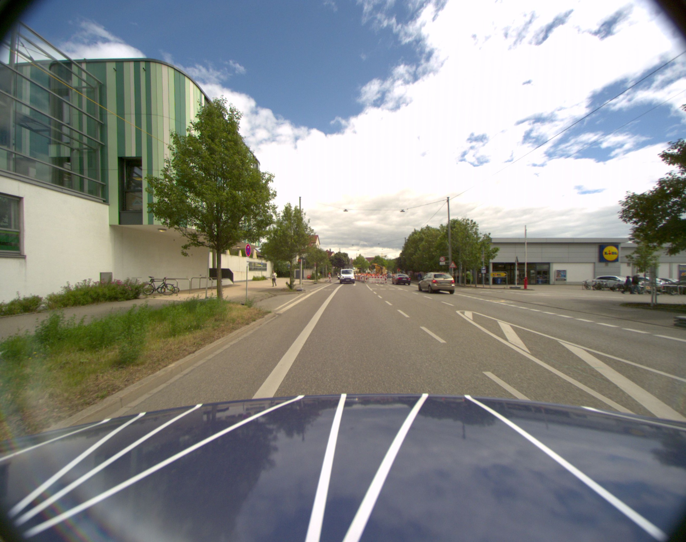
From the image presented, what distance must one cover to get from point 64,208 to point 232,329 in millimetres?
9759

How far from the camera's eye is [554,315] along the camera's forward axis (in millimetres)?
9367

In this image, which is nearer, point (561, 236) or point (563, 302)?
point (563, 302)

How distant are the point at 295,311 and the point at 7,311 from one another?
8.58m

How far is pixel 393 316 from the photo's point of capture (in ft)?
28.2

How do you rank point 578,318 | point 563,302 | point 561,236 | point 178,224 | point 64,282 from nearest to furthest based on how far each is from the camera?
point 178,224, point 578,318, point 64,282, point 563,302, point 561,236

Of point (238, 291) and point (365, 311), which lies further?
point (238, 291)

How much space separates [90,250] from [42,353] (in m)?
9.06

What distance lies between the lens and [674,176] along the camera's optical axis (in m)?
12.2

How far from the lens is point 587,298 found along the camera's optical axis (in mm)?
15056

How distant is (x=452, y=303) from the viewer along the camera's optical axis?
1240cm

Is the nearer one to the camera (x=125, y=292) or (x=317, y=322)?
(x=317, y=322)

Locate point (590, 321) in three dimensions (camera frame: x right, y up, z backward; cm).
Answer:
(847, -166, -828)

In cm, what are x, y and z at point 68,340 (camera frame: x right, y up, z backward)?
(-555, -135, -485)

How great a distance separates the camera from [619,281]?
84.0ft

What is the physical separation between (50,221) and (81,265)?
199 centimetres

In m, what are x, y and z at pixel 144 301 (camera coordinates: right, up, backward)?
(-9.47, -1.31, -11.43)

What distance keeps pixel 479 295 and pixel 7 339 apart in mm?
20756

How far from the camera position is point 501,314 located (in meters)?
9.31

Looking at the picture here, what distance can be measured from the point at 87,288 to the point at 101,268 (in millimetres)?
1345

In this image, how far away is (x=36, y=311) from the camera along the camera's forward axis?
766 cm

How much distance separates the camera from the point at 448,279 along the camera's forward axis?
16520 millimetres

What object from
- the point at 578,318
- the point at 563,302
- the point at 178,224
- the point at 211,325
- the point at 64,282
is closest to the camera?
the point at 211,325
